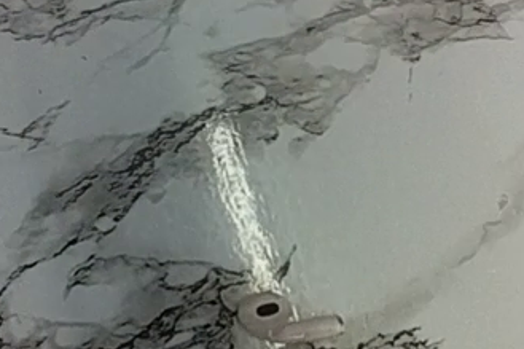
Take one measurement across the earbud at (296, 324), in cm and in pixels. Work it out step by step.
True span ≈ 3.1 cm
Opposite edges: (240, 306), (332, 337)
Apparent span = √((332 − 240)² + (337 − 306)²) = 97 px
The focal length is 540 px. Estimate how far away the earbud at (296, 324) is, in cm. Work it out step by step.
Depth = focal length × true span ÷ apparent span = 540 × 3.1 ÷ 97 = 17.3 cm
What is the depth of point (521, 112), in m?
0.194
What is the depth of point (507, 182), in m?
0.186
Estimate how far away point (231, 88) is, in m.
0.178
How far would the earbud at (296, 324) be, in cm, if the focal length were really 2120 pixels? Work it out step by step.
Depth = focal length × true span ÷ apparent span = 2120 × 3.1 ÷ 97 = 67.8 cm
